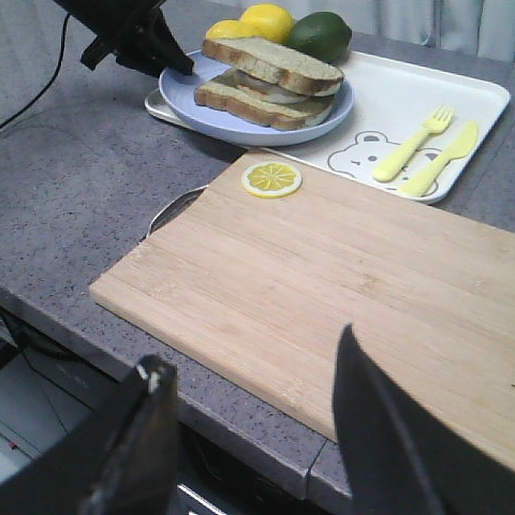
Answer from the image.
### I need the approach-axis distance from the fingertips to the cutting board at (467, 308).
25.1 cm

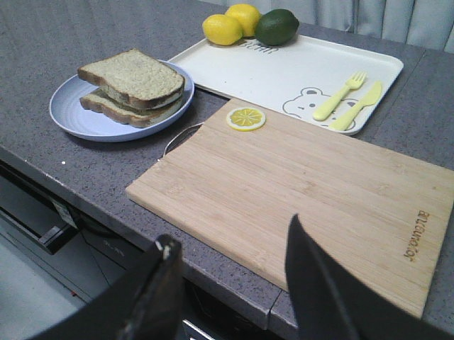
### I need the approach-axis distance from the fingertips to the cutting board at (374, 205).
25.1 cm

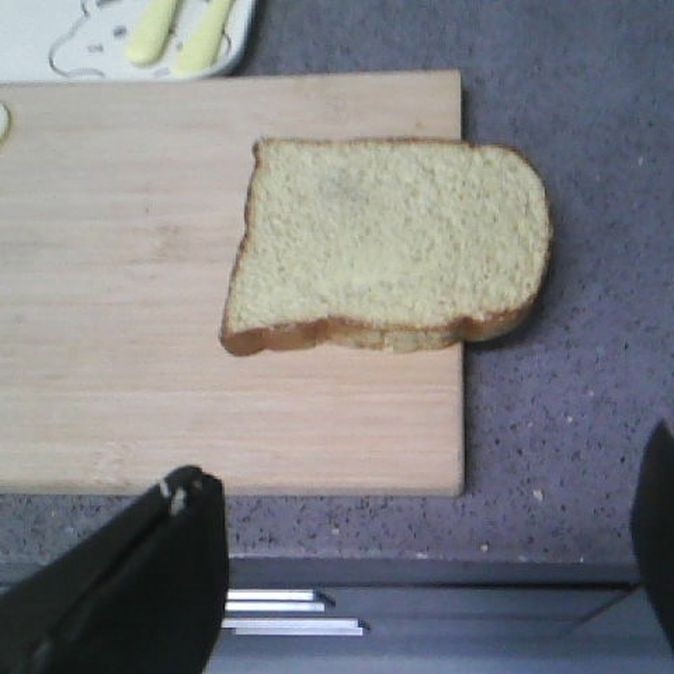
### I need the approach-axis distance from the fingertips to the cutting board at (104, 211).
24.8 cm

